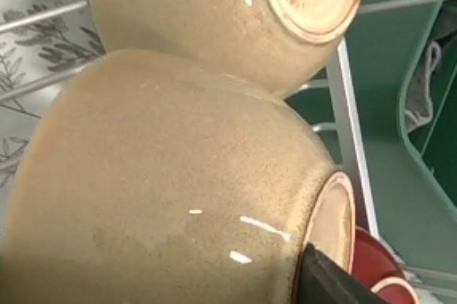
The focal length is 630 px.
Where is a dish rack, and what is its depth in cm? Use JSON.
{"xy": [343, 136], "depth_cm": 32.2}
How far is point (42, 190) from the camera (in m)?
0.142
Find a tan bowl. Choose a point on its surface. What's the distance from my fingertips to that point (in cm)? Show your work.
Where the fingertips would meet: at (152, 264), depth: about 14.9 cm
Tan bowl: at (174, 191), depth: about 13.8 cm
Forward = object depth - fingertip depth = 13.8 - 14.9 = -1.1 cm
Right of the fingertips: about 0.5 cm
Down from the fingertips: about -1.7 cm
Total distance = sqrt(forward^2 + right^2 + down^2) = sqrt((-1.1)^2 + 0.5^2 + (-1.7)^2) = 2.1 cm
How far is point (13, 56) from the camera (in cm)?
27.0
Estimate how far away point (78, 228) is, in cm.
13.6
